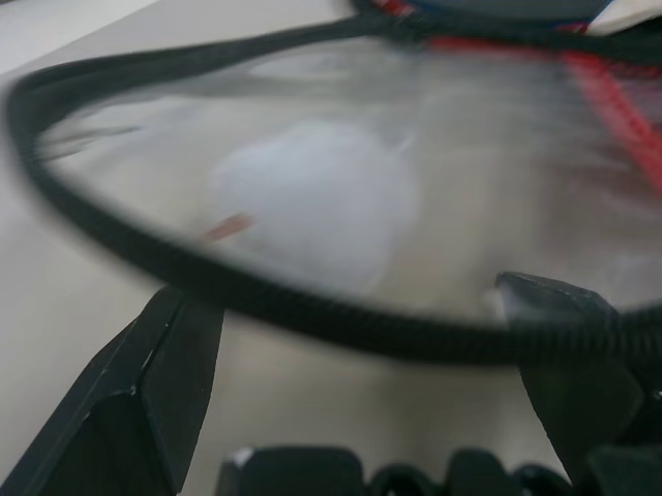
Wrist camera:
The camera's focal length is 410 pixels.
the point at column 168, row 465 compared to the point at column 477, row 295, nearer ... the point at column 168, row 465
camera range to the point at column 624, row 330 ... 70 millimeters
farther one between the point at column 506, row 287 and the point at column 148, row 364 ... the point at column 506, row 287
